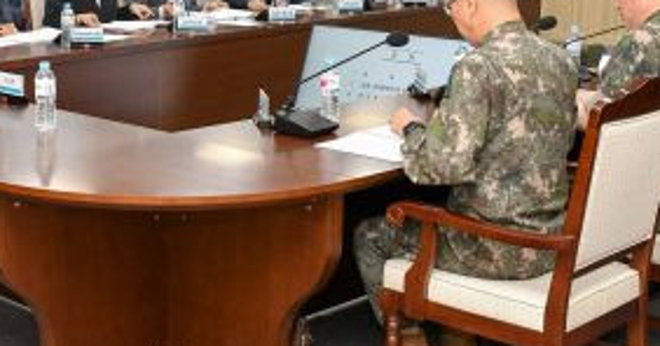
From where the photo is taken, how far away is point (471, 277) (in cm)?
282

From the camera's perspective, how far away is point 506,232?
2621 millimetres

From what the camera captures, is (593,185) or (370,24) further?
(370,24)

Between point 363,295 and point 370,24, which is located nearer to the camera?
point 363,295

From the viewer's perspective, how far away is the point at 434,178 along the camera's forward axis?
2719 mm

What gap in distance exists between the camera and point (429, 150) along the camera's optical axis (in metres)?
2.70

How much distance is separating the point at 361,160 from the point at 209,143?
0.44m

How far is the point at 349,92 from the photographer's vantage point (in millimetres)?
5233

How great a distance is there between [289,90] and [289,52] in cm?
20

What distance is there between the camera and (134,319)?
3.21 metres

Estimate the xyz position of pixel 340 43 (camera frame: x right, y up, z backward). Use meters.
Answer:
(0.05, 0.62, -5.63)

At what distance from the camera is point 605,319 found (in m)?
2.84

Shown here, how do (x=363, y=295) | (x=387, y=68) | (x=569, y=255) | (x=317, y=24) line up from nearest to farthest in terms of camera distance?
(x=569, y=255)
(x=363, y=295)
(x=387, y=68)
(x=317, y=24)

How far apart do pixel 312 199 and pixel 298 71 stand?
12.0 feet

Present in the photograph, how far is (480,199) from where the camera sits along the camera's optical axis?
279 centimetres

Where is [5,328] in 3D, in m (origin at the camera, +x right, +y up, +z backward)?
(-0.98, -0.47, -3.58)

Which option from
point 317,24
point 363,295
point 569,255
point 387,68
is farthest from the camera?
point 317,24

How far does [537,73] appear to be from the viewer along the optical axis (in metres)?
2.73

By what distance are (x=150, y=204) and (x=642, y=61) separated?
1.42 m

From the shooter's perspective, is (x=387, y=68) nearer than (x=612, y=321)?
No

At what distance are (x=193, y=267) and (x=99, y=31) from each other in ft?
7.84

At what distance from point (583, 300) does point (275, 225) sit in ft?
2.48

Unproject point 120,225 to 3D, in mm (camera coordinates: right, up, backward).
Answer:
(-552, -139, -3111)
